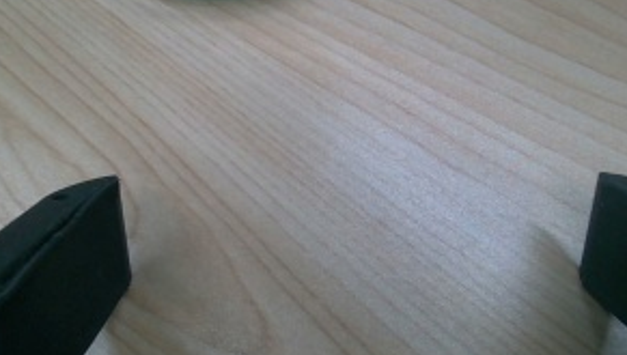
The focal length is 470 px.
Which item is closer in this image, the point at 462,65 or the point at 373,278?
the point at 373,278

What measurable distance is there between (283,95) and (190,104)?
0.023m

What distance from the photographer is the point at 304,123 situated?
0.113m

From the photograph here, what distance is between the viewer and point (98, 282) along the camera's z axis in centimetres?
7.3

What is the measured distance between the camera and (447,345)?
9.3 centimetres

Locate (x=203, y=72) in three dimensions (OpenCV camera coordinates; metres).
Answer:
(-0.028, -0.027, 0.118)

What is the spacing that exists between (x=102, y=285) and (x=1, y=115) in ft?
0.218

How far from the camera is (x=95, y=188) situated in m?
0.075

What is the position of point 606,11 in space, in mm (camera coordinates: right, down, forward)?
(81, -46, 128)

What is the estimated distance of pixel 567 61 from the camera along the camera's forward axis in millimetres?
121

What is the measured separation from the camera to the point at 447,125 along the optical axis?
112 millimetres

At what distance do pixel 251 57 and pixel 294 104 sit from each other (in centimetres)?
1.9

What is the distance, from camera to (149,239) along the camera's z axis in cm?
10.1

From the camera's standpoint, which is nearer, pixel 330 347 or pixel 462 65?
pixel 330 347

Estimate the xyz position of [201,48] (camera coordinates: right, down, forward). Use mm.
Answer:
(-30, -34, 122)

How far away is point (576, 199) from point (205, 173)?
0.083 meters

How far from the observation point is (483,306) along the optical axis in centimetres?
9.6

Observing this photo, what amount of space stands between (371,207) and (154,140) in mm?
53

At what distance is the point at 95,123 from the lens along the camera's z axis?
112mm

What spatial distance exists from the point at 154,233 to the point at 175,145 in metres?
0.022
